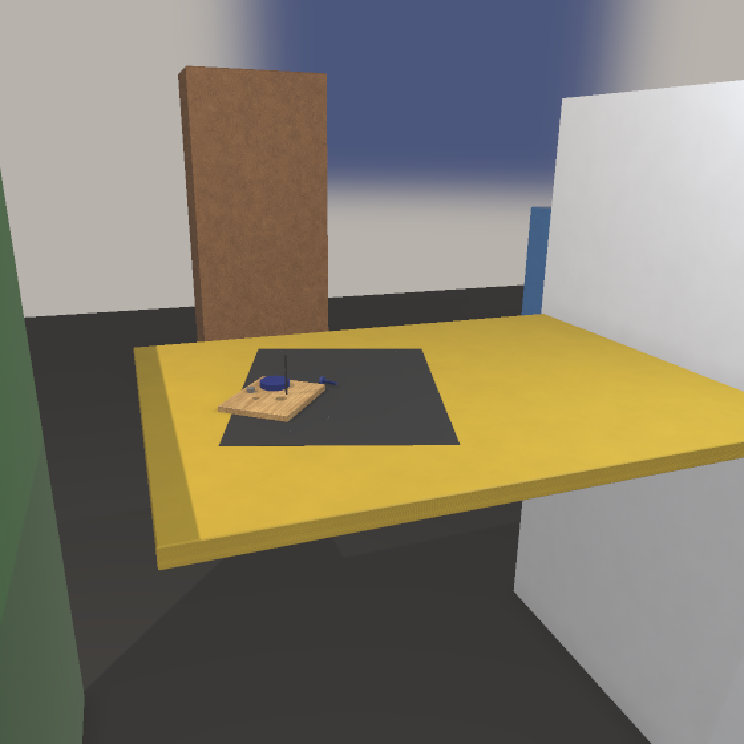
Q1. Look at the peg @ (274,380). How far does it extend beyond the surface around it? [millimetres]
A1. 11 millimetres

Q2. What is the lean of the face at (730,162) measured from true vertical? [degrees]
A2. 0 deg

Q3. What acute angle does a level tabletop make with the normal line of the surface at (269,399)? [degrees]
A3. 90 deg

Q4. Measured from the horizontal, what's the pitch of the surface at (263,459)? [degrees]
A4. 0 deg

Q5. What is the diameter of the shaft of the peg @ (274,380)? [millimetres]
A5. 50 millimetres

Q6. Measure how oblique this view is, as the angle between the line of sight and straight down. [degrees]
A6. 71 deg

